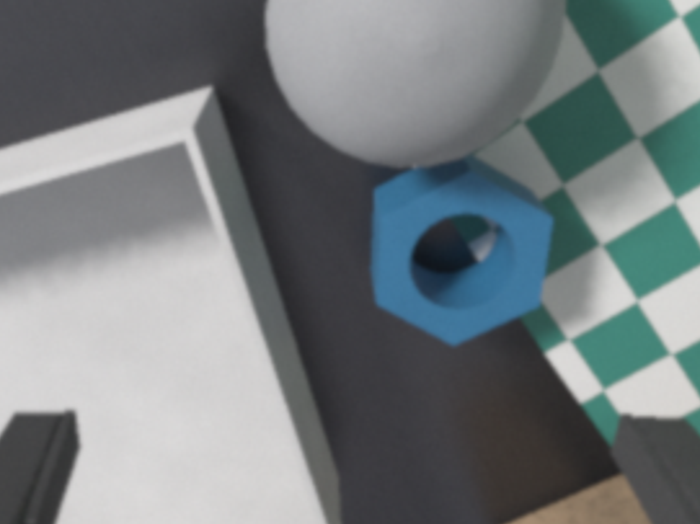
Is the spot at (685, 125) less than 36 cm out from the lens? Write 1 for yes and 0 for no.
1

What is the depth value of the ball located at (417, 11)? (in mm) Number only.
138

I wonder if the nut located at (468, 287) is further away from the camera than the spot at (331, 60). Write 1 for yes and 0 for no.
1

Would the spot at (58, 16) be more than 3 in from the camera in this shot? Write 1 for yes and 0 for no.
1

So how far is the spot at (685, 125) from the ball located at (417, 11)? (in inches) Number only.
3.8

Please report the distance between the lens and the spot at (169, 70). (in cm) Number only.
19.6

